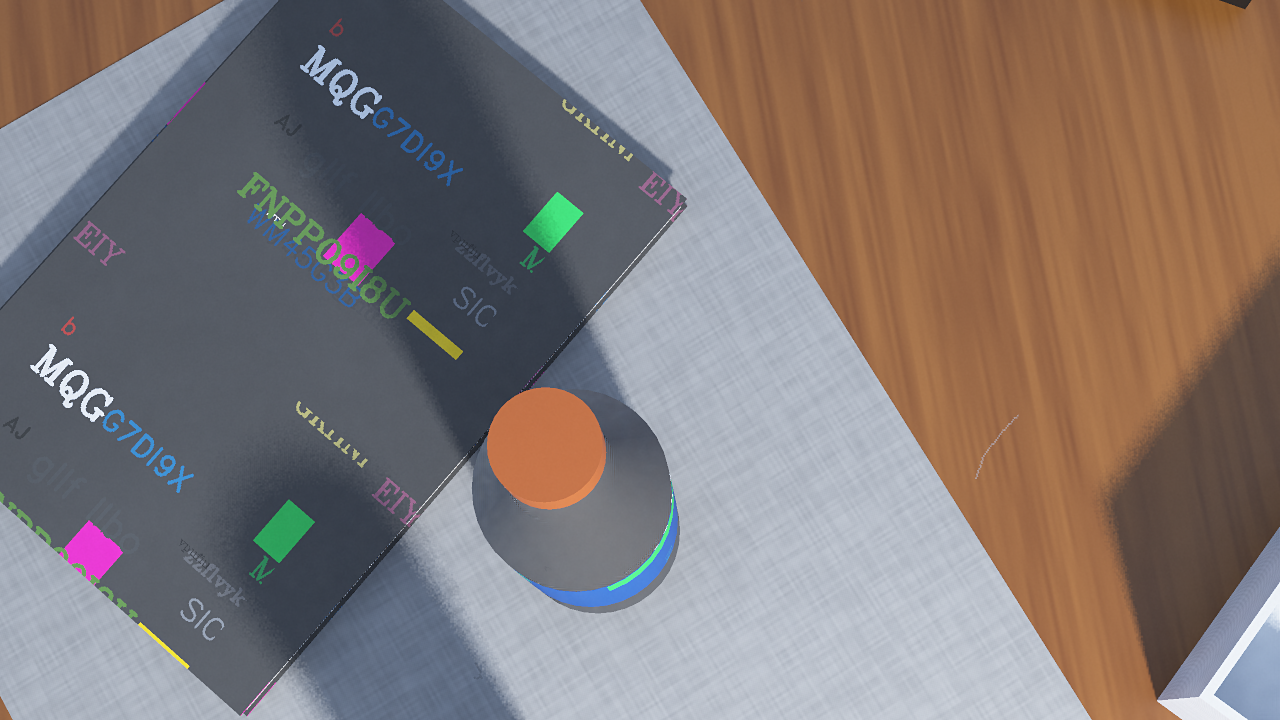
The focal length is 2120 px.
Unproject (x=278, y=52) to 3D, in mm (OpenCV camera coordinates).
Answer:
(-136, -116, 801)

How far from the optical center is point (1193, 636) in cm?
76.1

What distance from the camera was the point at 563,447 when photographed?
0.55 metres

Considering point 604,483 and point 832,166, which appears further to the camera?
point 832,166

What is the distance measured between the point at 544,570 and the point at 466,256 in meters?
0.19

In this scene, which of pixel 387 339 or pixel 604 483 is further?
pixel 387 339

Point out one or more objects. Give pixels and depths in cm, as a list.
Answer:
- bottle [577, 498]: 55.7 cm

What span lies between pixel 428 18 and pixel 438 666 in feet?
0.80

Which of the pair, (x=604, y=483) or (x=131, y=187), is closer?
(x=604, y=483)

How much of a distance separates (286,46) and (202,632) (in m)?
0.22

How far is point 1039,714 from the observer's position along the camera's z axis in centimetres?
75.8

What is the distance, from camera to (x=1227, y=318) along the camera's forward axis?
0.78 meters

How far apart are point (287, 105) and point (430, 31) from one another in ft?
0.20

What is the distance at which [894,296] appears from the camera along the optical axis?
30.99 inches

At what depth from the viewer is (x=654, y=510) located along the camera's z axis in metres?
0.63

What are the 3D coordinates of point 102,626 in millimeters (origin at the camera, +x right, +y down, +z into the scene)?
(-197, 98, 777)

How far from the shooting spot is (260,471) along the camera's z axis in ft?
2.54

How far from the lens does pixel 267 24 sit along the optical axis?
803 mm
